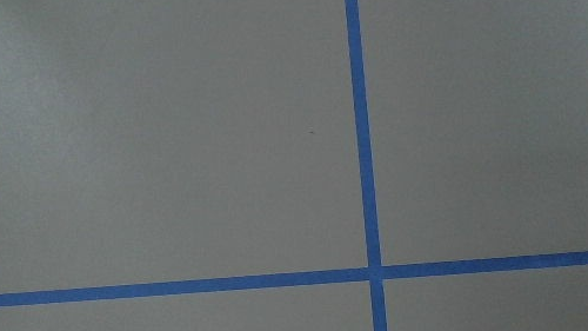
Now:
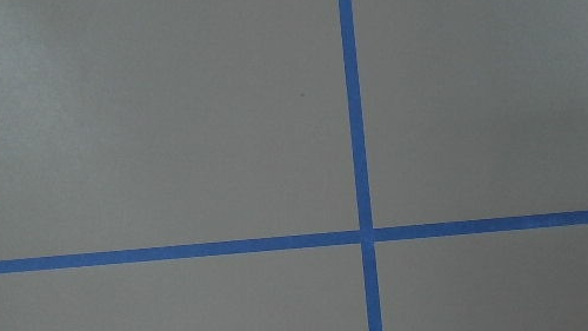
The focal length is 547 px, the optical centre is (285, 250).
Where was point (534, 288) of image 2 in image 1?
[542, 327]
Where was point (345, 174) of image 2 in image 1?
[354, 212]
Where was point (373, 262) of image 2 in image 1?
[381, 299]
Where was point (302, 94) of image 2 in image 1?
[312, 131]
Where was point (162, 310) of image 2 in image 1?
out of view
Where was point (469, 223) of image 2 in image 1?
[478, 261]
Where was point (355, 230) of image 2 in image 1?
[364, 267]
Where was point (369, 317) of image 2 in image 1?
out of view
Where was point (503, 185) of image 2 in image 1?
[512, 224]
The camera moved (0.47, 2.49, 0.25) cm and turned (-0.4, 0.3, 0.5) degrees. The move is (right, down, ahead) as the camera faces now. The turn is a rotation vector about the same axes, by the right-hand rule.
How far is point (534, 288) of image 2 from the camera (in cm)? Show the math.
Same point in image 1: (542, 327)
Lens distortion: small
Corrected for the turn = (542, 327) rotated by (0.4, -0.3, -0.5) degrees = (539, 321)
Shift in y = 321 − 288 = 33 px
Pixels from centre = 321 − 250 = 71 px
Depth = (focal length × move down − pixels from centre × move ahead) ÷ shift = (547 × 2.49 − 71 × 0.25) ÷ 33 = (1362.03 − 17.75) ÷ 33 = 1344.28 ÷ 33 = 40.7 cm
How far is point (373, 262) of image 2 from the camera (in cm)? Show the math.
Same point in image 1: (381, 299)
Lens distortion: small
Corrected for the turn = (381, 299) rotated by (0.4, -0.3, -0.5) degrees = (378, 294)
Shift in y = 294 − 262 = 32 px
Pixels from centre = 294 − 250 = 44 px
Depth = (focal length × move down − pixels from centre × move ahead) ÷ shift = (547 × 2.49 − 44 × 0.25) ÷ 32 = (1362.03 − 11) ÷ 32 = 1351.03 ÷ 32 = 42.2 cm
